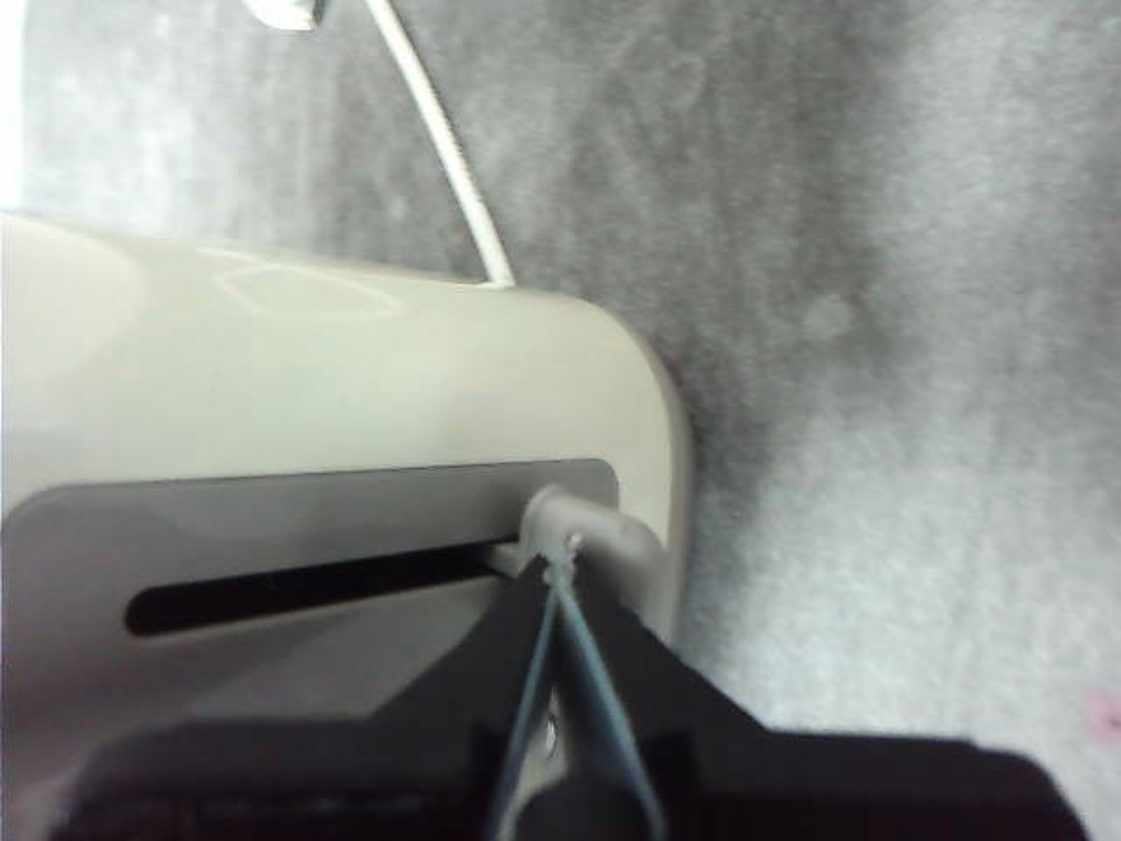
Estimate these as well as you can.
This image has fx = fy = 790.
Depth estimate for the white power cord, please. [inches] 10.6
